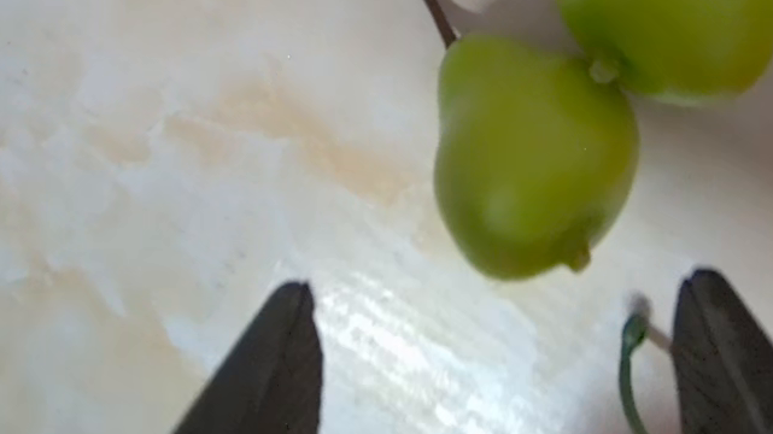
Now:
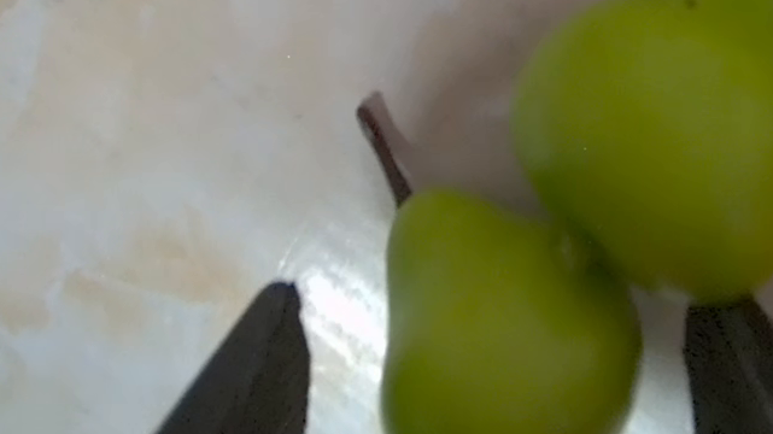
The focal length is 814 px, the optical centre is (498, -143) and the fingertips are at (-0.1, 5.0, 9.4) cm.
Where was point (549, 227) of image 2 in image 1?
[569, 49]
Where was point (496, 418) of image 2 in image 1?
[522, 191]
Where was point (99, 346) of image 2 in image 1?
[193, 176]
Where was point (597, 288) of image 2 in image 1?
[607, 99]
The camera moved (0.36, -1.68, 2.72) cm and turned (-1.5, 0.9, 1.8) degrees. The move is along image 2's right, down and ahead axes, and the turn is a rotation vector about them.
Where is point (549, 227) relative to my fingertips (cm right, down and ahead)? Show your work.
Same point in image 1: (569, 49)
Lens distortion: small
With the camera's turn undone = (569, 49) rotated by (1.5, -0.9, -1.8) degrees = (561, 24)
Parallax in y = 24 - 227 = -203 px
Pixels from centre = 24 - (-143) = 167 px
Depth = (focal length × move down - pixels from centre × move ahead) / parallax = (814 × (-1.68) - 167 × 2.72) / (-203) = (-1367.52 - 454.24) / (-203) = -1821.76 / (-203) = 9.0 cm
Right of the camera ≈ 0.6 cm
Down from the camera ≈ 3.8 cm
From the fingertips = (right, down, depth) - fingertips = (0.6, 3.8, 9.0) - (-0.1, 5.0, 9.4) = (0.7, -1.2, -0.4) cm
Is that point where the fingertips would close? maybe
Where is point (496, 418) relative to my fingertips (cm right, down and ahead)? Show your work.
Same point in image 1: (522, 191)
Lens distortion: small
With the camera's turn undone = (522, 191) rotated by (1.5, -0.9, -1.8) degrees = (519, 166)
Parallax in y = 166 - 418 = -252 px
Pixels from centre = 166 - (-143) = 309 px
Depth = (focal length × move down - pixels from centre × move ahead) / parallax = (814 × (-1.68) - 309 × 2.72) / (-252) = (-1367.52 - 840.48) / (-252) = -2208 / (-252) = 8.8 cm
Right of the camera ≈ 0.0 cm
Down from the camera ≈ 5.7 cm
From the fingertips = (right, down, depth) - fingertips = (0.0, 5.7, 8.8) - (-0.1, 5.0, 9.4) = (0.1, 0.7, -0.6) cm
Is that point where the fingertips would close? yes
